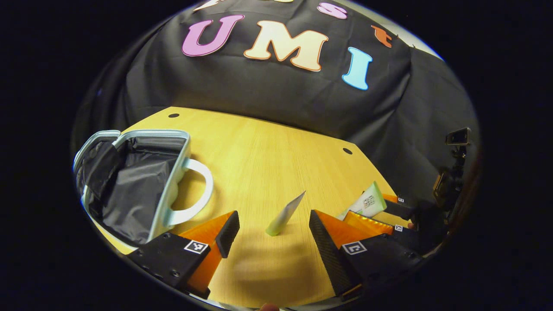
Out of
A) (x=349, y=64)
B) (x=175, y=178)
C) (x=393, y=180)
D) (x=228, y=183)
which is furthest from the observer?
(x=393, y=180)

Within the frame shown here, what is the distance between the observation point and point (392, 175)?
608 mm

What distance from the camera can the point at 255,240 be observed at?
0.617ft

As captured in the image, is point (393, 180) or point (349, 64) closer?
point (349, 64)

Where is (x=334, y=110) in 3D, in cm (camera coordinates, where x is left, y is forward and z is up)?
(-28.4, 60.4, 27.0)

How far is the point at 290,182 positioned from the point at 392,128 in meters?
0.790

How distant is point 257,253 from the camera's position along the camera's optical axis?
0.168 m

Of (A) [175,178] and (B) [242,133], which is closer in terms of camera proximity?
(A) [175,178]

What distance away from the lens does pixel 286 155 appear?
0.438 m

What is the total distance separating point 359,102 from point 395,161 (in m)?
0.451

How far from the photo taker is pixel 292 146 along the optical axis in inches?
19.49

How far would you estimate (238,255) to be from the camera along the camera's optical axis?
15.6 cm

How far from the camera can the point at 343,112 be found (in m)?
0.611

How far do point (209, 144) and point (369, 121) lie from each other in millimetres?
801

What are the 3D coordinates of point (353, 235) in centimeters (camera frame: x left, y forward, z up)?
(-5.9, 8.0, -6.8)

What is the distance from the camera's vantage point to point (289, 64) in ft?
1.517

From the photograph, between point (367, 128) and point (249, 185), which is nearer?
point (249, 185)

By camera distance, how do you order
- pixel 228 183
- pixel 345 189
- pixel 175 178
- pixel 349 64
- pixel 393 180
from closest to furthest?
1. pixel 175 178
2. pixel 228 183
3. pixel 345 189
4. pixel 349 64
5. pixel 393 180

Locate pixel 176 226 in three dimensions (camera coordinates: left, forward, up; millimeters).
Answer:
(166, 156, -128)

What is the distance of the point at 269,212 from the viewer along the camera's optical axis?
0.246m

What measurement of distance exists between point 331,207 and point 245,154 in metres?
0.278

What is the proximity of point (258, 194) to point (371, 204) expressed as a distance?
213 mm

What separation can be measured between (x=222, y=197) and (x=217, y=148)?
0.184 m
